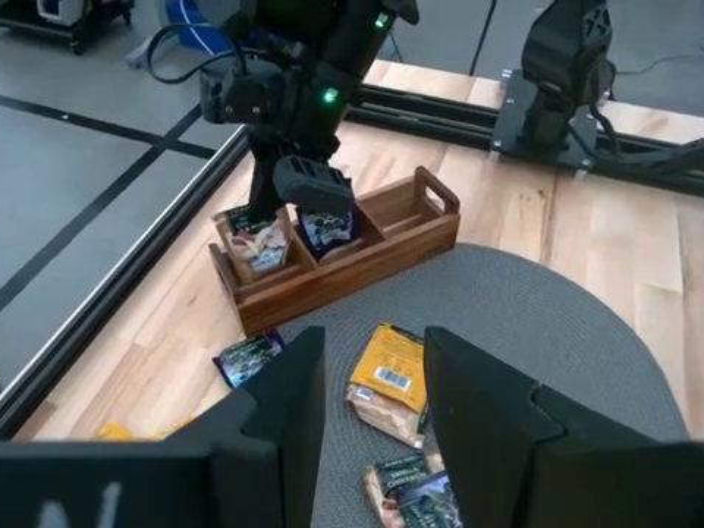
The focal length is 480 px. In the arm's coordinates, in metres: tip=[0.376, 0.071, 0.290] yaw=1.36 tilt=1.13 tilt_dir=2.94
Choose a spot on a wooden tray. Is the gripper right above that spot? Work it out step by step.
Wooden tray: at (339, 254)
Where the gripper would land: below the image
Error right in the image ≈ -0.008 m
Error up in the image ≈ 0.292 m
Image right, in the arm's axes = (cos(yaw), sin(yaw)) = (cos(1.36), sin(1.36)) = (0.209, 0.978)
Image up, in the arm's axes = (-sin(yaw), cos(yaw)) = (-0.978, 0.209)
Move = error right × image right + error up × image up = -0.008 × (0.209, 0.978) + 0.292 × (-0.978, 0.209) = (-0.287, 0.053) m
Target = tip + move = (0.376, 0.071) + (-0.287, 0.053) = (0.089, 0.124) m
Distance to move = √((-0.287)² + 0.053²) = 0.292 m
Lined up (within 0.02 m)? 0.292 ≥ 0.02, so no
